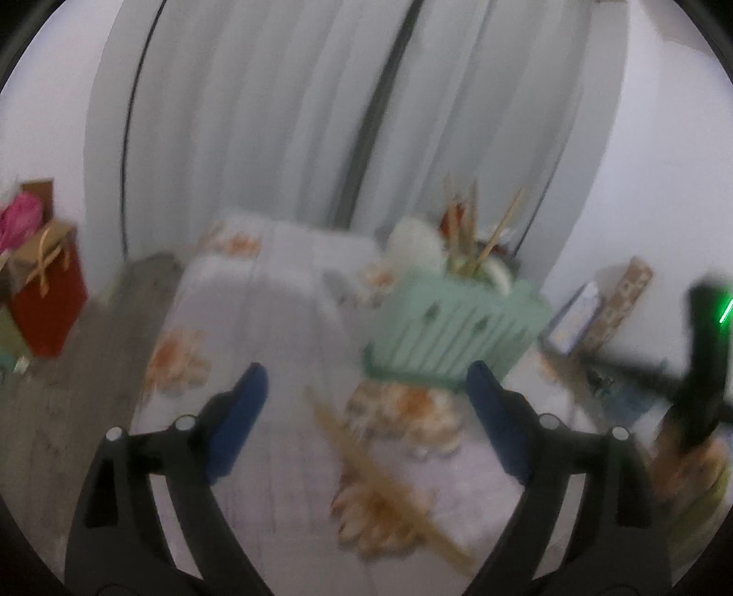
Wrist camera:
Looking at this photo, what's the depth of the green rack at 453,325 in centimetres? Digits only. -> 27.0
In terms of distance to the camera, which is greater: the spot at pixel 188,178 or the wooden stick at 385,481? -> spot at pixel 188,178
How far would I have to move to get from the spot at pixel 359,139 to the spot at pixel 167,109 in a straight line in centimetres? Digits only. -> 81.6
I'd like the distance from the camera to the spot at pixel 367,192. In centimetres, please. Digits only. -> 103.3
What distance separates the spot at pixel 420,406 from the camera in centimetres? Digits only. -> 29.1
Let me know the depth of the spot at pixel 185,162. In centimetres, please. Digits only. -> 85.4
i need the depth for the spot at pixel 359,139
In centimetres, please. Digits only. -> 104.7
